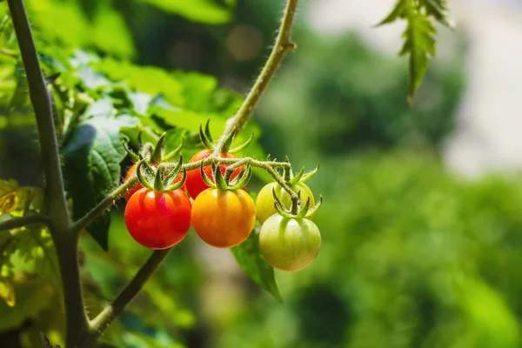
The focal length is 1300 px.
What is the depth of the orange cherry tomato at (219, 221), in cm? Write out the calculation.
Edge pixels: (191, 218), (256, 218)
True span ≈ 2.7 cm
Span in pixels = 256 − 191 = 65 px
Distance from the camera = focal length × true span / span in pixels = 1300 × 2.7 / 65 = 54.0 cm
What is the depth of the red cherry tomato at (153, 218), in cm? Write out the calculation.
Edge pixels: (124, 217), (191, 217)
True span ≈ 2.8 cm
Span in pixels = 191 − 124 = 67 px
Distance from the camera = focal length × true span / span in pixels = 1300 × 2.8 / 67 = 54.3 cm
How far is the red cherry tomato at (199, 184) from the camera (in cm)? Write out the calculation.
Edge pixels: (188, 194), (243, 166)
True span ≈ 2.7 cm
Span in pixels = √((243 − 188)² + (194 − 166)²) = 62 px
Distance from the camera = focal length × true span / span in pixels = 1300 × 2.7 / 62 = 56.6 cm
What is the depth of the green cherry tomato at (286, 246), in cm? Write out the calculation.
Edge pixels: (258, 241), (321, 241)
True span ≈ 2.6 cm
Span in pixels = 321 − 258 = 63 px
Distance from the camera = focal length × true span / span in pixels = 1300 × 2.6 / 63 = 53.7 cm
